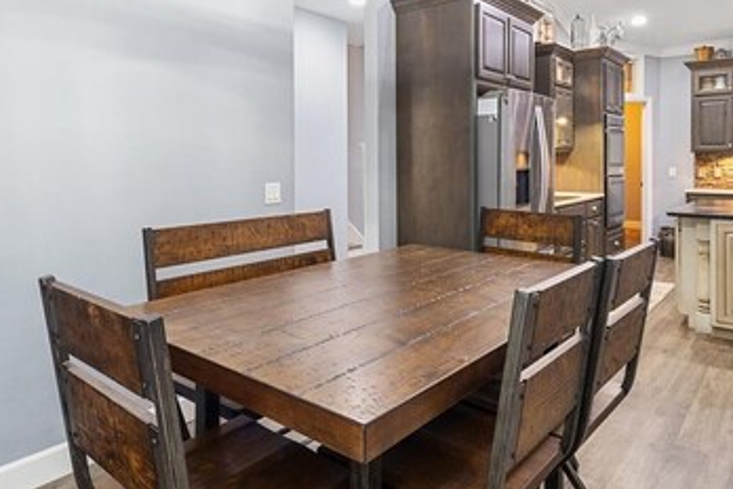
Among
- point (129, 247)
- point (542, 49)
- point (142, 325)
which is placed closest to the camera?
point (142, 325)

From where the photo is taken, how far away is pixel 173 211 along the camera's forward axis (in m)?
2.53

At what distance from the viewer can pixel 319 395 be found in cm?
108

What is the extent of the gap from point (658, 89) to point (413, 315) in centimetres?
763

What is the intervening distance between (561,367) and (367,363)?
42 centimetres

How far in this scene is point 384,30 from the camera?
11.9 feet

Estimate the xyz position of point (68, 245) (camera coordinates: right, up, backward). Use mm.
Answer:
(-1194, 3, -2183)

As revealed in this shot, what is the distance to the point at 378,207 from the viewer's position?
148 inches

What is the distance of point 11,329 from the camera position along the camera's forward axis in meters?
2.06

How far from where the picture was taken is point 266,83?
9.30 feet

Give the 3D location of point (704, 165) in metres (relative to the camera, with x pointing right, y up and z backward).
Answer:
(4.34, 1.08, -7.53)

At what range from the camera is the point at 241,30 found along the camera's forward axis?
106 inches

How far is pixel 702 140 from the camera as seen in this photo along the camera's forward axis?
280 inches

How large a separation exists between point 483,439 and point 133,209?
1.66m

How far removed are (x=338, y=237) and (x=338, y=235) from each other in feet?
0.08

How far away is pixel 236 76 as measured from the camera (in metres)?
2.69

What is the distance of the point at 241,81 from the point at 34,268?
1271mm

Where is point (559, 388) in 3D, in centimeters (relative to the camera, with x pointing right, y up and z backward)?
(41, -30, -130)

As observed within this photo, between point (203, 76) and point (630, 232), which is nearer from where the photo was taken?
point (203, 76)

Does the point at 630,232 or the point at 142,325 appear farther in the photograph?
the point at 630,232

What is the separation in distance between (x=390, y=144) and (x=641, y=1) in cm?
424

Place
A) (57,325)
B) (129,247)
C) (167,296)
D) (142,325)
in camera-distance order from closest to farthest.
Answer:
(142,325), (57,325), (167,296), (129,247)
